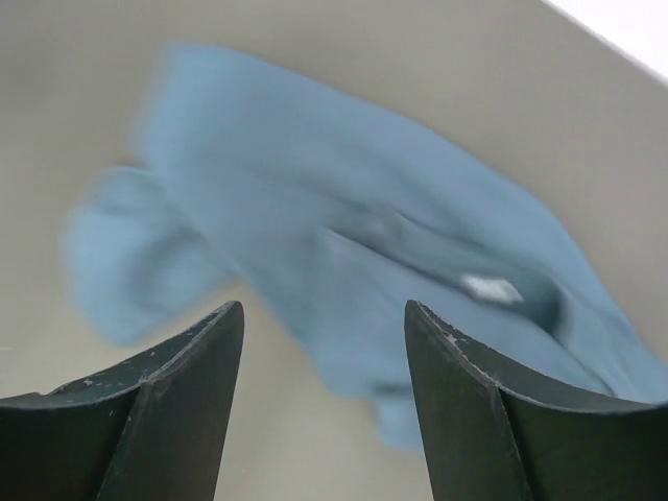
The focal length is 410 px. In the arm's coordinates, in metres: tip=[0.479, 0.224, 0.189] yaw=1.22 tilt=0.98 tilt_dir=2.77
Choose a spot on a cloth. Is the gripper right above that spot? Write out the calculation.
Cloth: pixel (279, 182)
Spot straight below the gripper: (316, 304)
Error right in the image: about -0.030 m
Error up in the image: about 0.094 m
Image right, in the arm's axes = (cos(yaw), sin(yaw)) = (cos(1.22), sin(1.22)) = (0.344, 0.939)
Image up, in the arm's axes = (-sin(yaw), cos(yaw)) = (-0.939, 0.344)
Move = error right * image right + error up * image up = -0.030 * (0.344, 0.939) + 0.094 * (-0.939, 0.344) = (-0.099, 0.004) m
Target = tip + move = (0.479, 0.224) + (-0.099, 0.004) = (0.380, 0.228) m
Length of the move = sqrt((-0.099)^2 + 0.004^2) = 0.099 m
Lined up (within 0.02 m)? 0.099 >= 0.02, so no
